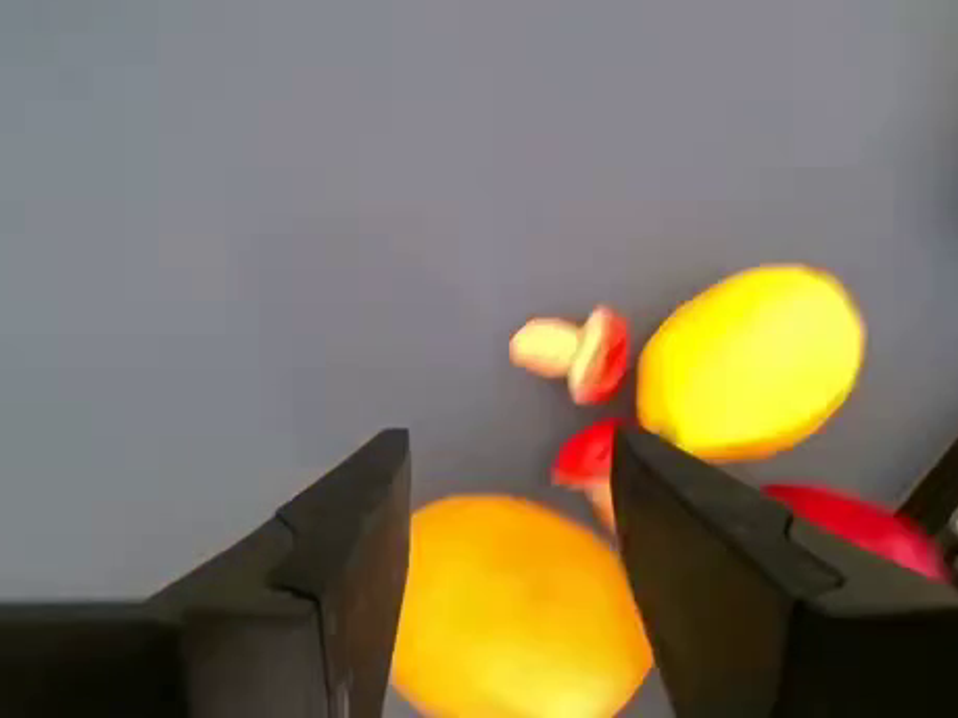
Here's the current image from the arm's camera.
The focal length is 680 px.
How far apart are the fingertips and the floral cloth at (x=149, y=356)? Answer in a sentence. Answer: I don't see any floral cloth in this image.
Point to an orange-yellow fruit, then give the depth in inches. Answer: (x=510, y=606), 6.5 inches
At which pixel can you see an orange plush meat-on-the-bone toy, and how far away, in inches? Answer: There isn't an orange plush meat-on-the-bone toy in this view.
